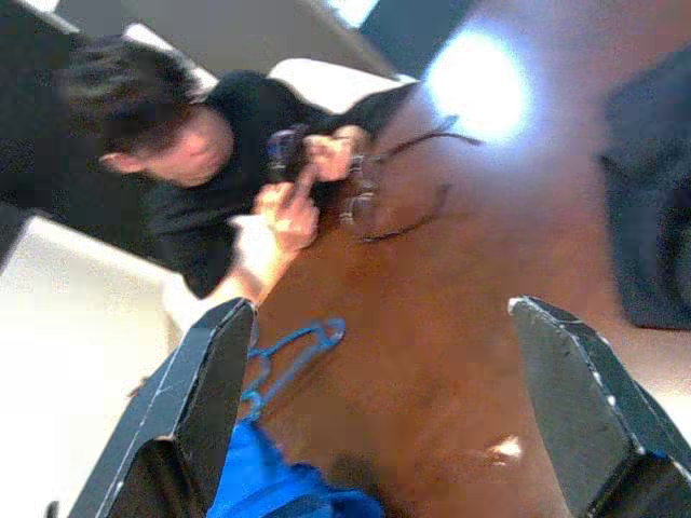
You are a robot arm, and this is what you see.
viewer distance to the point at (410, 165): 22.1 in
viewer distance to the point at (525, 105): 17.5 in
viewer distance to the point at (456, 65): 22.3 in
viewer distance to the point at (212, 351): 3.3 in
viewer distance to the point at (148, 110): 24.1 in
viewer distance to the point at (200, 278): 32.7 in
